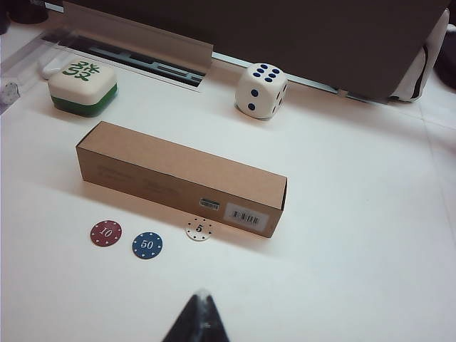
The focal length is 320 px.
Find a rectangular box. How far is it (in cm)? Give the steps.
Position in the image: (211, 187)
Opposite edges: (77, 145), (283, 209)
Apparent span = √((283 - 77)² + (209 - 145)²) = 216 px
Physical span ≈ 29.0 cm
Distance = focal length × physical span / apparent span = 320 × 29.0 / 216 = 43.0 cm
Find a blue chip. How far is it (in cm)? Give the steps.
Position in the image: (147, 244)
Opposite edges: (147, 232), (147, 258)
Apparent span = 258 - 232 = 26 px
Physical span ≈ 3.7 cm
Distance = focal length × physical span / apparent span = 320 × 3.7 / 26 = 45.5 cm
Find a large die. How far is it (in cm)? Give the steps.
Position in the image: (261, 85)
Opposite edges: (252, 116), (269, 64)
Apparent span = √((269 - 252)² + (116 - 64)²) = 55 px
Physical span ≈ 11.0 cm
Distance = focal length × physical span / apparent span = 320 × 11.0 / 55 = 64.0 cm
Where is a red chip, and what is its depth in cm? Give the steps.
Position in the image: (107, 231)
Opposite edges: (106, 220), (106, 246)
Apparent span = 246 - 220 = 26 px
Physical span ≈ 3.7 cm
Distance = focal length × physical span / apparent span = 320 × 3.7 / 26 = 45.5 cm
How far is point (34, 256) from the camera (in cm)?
39.7
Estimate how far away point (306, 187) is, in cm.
55.8
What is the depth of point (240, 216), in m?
0.455
